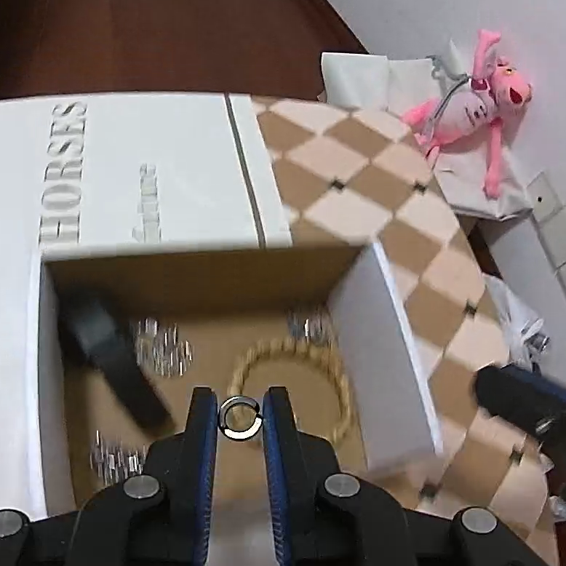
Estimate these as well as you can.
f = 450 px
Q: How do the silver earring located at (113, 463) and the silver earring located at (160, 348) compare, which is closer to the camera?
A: the silver earring located at (113, 463)
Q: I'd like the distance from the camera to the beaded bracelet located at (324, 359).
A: approximately 27.0 centimetres
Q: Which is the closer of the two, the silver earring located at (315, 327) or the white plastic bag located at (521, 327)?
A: the silver earring
